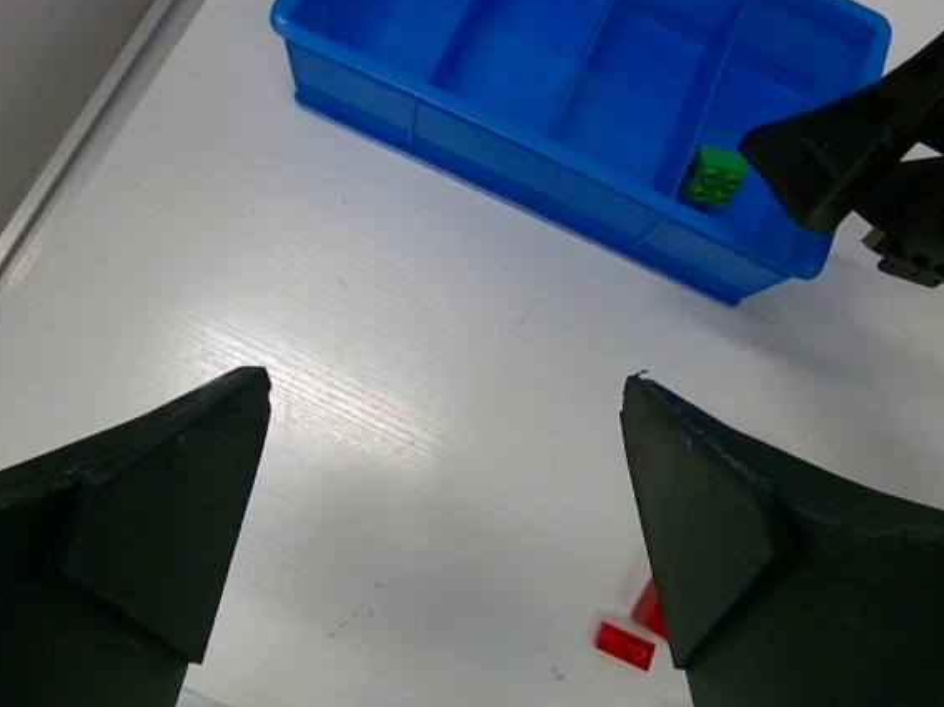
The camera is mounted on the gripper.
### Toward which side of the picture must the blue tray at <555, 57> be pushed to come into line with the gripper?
left

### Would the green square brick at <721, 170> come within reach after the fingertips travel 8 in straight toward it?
no

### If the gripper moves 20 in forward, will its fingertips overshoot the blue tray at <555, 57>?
yes

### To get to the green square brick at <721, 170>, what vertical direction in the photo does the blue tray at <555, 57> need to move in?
down

